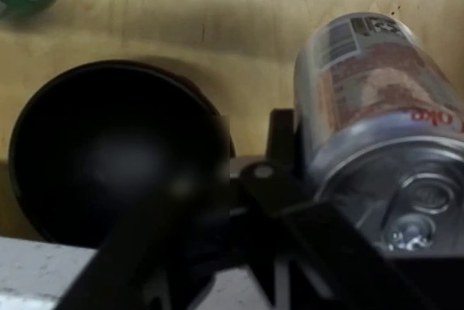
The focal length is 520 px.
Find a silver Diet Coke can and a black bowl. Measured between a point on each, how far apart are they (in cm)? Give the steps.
Silver Diet Coke can: at (391, 86), depth: about 14.5 cm
Black bowl: at (113, 143), depth: about 31.0 cm
Difference across the image: about 13.6 cm
Depth difference = 31.0 - 14.5 = 16.5 cm
Straight-line distance = sqrt(difference across the image^2 + depth difference^2) = sqrt(13.6^2 + 16.5^2) = 21.4 cm
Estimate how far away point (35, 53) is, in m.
0.323
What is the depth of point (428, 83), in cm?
14.9
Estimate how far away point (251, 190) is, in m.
0.117
